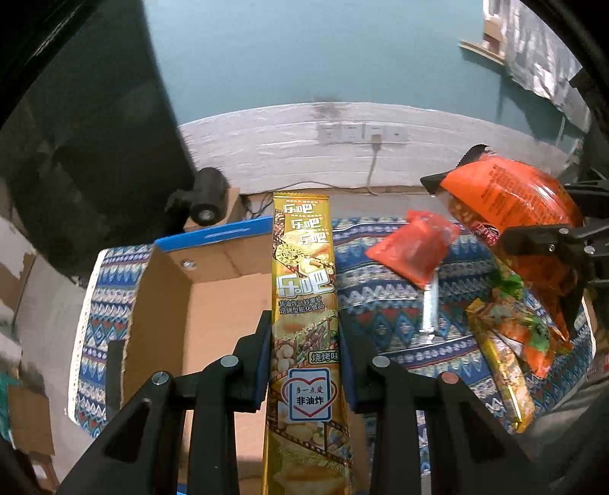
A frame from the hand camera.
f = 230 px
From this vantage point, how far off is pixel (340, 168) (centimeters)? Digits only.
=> 88.9
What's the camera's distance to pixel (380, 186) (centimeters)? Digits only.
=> 96.0
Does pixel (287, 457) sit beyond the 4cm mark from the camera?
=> yep
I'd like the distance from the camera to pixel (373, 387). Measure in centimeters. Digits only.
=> 6.9
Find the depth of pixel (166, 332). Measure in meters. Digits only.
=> 0.264
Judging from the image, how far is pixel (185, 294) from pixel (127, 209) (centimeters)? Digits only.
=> 36.8
